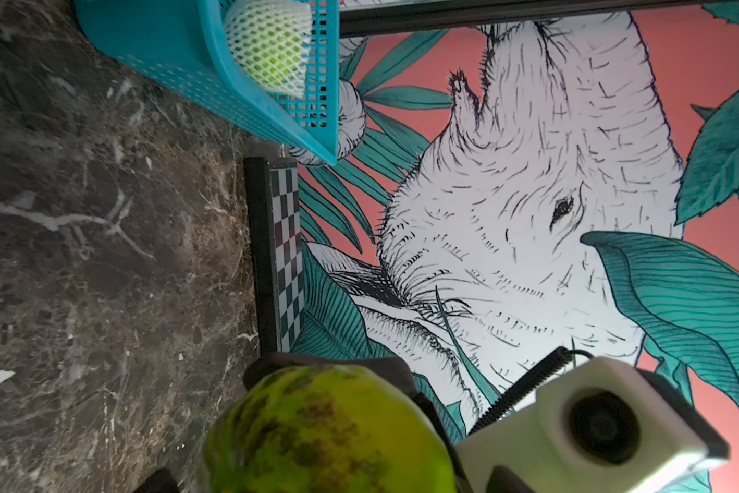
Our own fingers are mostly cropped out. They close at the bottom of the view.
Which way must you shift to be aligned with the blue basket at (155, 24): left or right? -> left
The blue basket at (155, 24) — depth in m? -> 0.181
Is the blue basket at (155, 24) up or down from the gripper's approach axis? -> up
